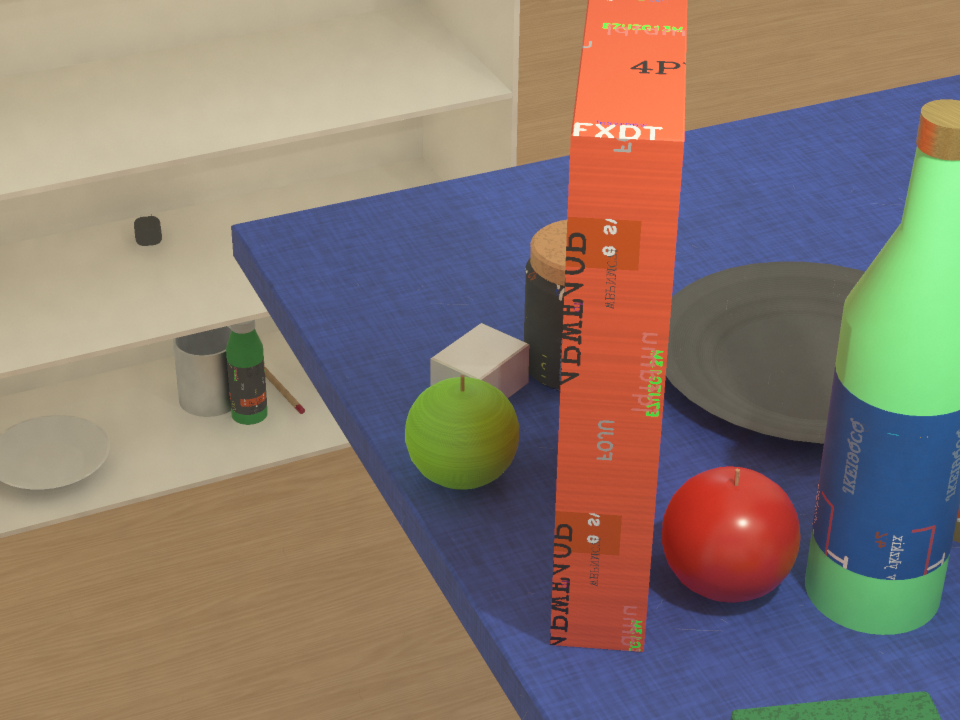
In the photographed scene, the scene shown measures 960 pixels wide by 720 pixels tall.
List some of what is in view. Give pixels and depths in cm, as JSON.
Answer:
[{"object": "bottle", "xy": [896, 412], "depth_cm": 95.8}, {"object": "box", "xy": [617, 316], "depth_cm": 90.6}]

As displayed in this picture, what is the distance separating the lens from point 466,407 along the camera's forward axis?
110.9 centimetres

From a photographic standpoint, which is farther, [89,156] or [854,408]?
[89,156]

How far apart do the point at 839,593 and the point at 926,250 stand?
214mm

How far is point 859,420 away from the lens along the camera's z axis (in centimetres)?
97.4

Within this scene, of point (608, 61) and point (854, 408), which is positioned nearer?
point (608, 61)

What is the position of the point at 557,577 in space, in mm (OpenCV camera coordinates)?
(41, 115, 1004)

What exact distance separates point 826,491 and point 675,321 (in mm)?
270

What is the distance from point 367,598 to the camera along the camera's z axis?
2.06 m

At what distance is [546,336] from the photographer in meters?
1.20

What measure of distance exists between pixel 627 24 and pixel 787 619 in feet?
1.12

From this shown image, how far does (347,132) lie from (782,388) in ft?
4.01

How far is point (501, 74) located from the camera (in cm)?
212.2

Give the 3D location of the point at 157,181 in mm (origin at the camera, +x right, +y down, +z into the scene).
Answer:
(-388, -215, 2278)

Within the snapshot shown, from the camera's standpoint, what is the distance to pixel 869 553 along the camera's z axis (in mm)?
1013

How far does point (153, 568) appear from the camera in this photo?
6.882 ft

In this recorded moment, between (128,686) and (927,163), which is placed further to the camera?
(128,686)

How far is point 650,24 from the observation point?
0.95 meters
